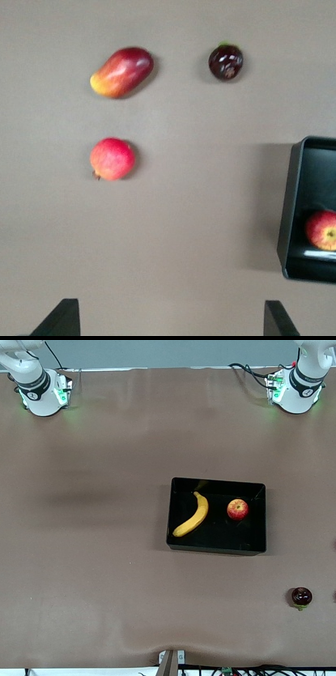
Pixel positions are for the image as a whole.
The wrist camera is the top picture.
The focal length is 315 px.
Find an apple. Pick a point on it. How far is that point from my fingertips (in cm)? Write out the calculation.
Where the fingertips would meet: at (171, 316), depth ≈ 16.4 cm
Apple: at (326, 230), depth ≈ 54.7 cm
Forward = object depth - fingertip depth = 54.7 - 16.4 = 38.3 cm
Right of the fingertips ≈ 24.7 cm
Down from the fingertips ≈ -0.5 cm
Distance = √(forward² + right² + down²) = √(38.3² + 24.7² + (-0.5)²) = 45.6 cm
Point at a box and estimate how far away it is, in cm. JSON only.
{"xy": [292, 209], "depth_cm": 52.7}
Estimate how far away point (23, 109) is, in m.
0.62
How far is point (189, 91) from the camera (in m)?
0.59
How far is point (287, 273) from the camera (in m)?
0.55
